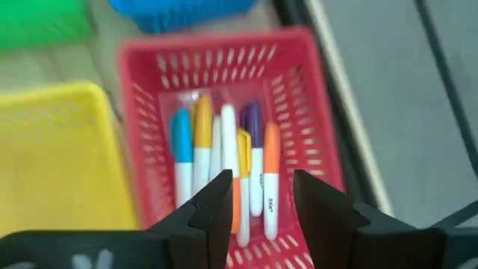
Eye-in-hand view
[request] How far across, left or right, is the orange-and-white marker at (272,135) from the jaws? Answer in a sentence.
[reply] The sideways correction needed to align the end effector with the orange-and-white marker at (272,135) is 0.015 m right.
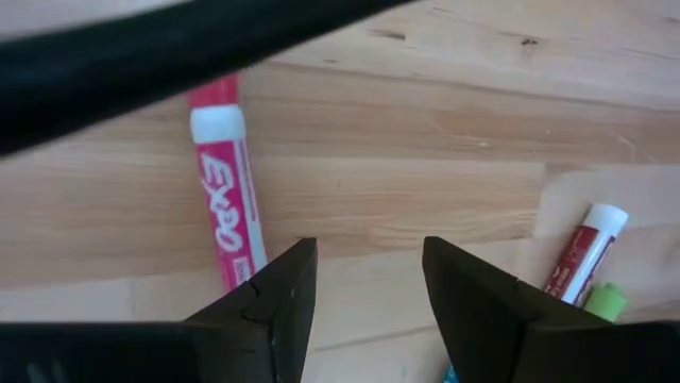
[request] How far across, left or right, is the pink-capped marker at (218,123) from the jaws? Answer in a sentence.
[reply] The sideways correction needed to align the end effector with the pink-capped marker at (218,123) is 0.051 m left.
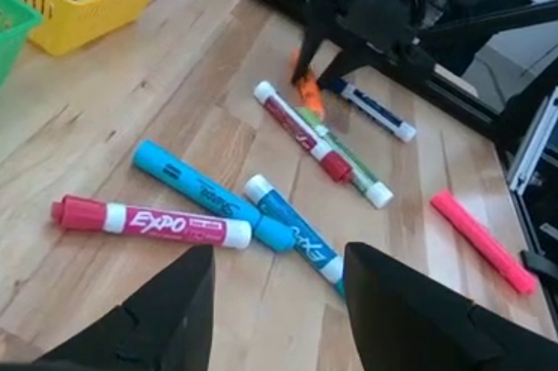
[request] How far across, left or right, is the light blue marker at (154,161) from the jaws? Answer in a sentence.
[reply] The sideways correction needed to align the end effector with the light blue marker at (154,161) is 0.067 m left.
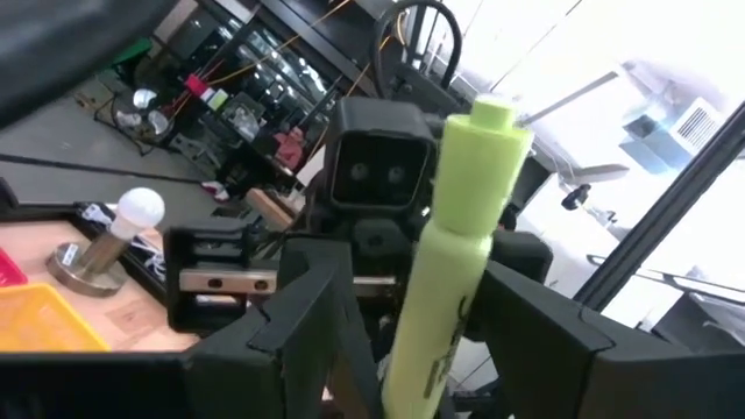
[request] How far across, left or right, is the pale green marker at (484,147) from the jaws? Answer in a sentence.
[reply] The sideways correction needed to align the end effector with the pale green marker at (484,147) is 0.011 m right.
